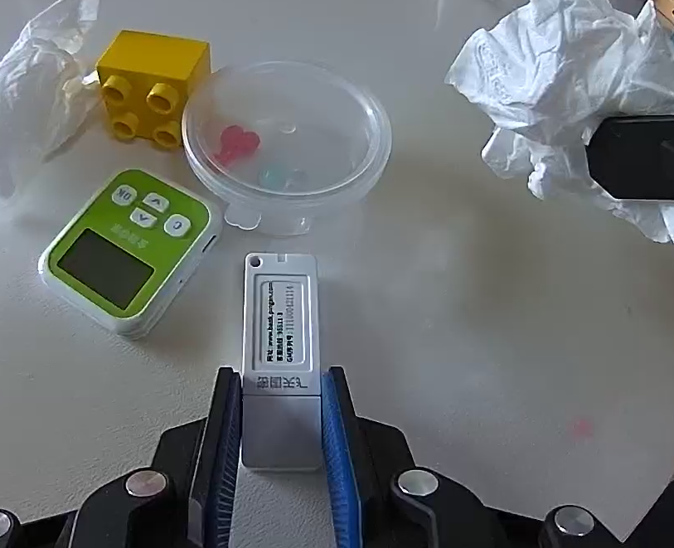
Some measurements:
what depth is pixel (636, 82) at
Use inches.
3.4
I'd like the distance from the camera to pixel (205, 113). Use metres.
0.146
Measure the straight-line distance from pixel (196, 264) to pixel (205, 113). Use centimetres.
4.7
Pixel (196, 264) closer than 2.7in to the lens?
no
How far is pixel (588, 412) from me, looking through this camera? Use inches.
5.6
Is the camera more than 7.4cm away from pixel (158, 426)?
yes
